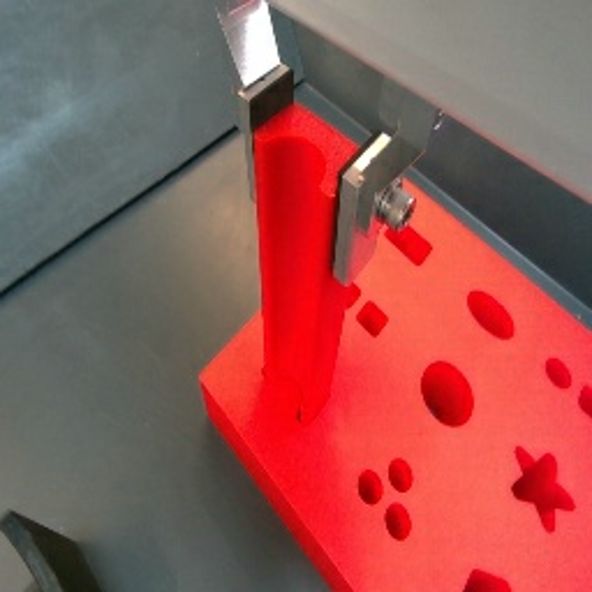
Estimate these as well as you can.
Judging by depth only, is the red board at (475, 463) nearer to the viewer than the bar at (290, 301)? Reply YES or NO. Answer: NO
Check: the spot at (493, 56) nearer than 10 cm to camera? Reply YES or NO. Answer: YES
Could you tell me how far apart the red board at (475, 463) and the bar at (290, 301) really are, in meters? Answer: approx. 0.145 m
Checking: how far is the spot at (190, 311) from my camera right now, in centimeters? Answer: approx. 30.2 cm
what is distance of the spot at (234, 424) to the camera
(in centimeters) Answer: approx. 21.6 cm
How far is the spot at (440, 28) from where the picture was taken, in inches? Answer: approx. 2.6 in
